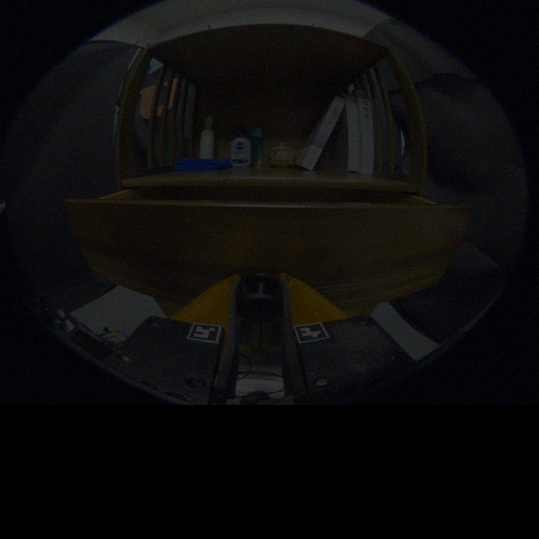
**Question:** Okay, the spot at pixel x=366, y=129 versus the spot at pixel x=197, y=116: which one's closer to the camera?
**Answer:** The spot at pixel x=366, y=129

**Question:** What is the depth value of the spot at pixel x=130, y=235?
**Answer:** 14.9 cm

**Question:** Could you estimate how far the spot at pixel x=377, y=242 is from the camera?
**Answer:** 15.2 cm

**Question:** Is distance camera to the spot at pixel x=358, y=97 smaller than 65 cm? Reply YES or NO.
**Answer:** YES

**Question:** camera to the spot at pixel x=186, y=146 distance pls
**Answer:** 52.4 cm

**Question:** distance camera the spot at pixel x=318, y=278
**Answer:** 16.0 cm

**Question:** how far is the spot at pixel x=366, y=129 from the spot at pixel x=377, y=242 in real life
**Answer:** 35.2 cm

